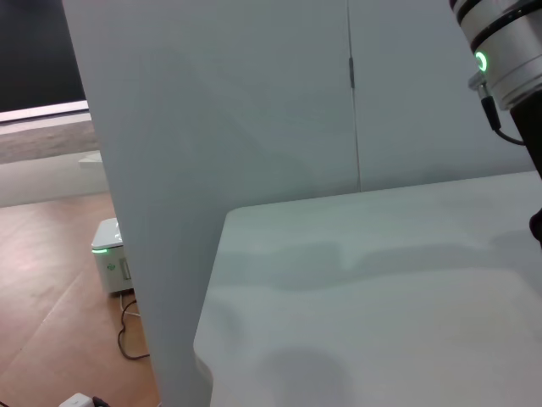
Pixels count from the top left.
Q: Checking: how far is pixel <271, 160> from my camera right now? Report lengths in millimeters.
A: approx. 761mm
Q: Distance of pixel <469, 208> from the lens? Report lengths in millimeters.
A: approx. 684mm
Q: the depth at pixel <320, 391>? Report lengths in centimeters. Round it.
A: approx. 38cm
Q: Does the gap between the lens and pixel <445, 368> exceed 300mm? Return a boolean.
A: true
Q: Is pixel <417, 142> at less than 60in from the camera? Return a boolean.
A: true
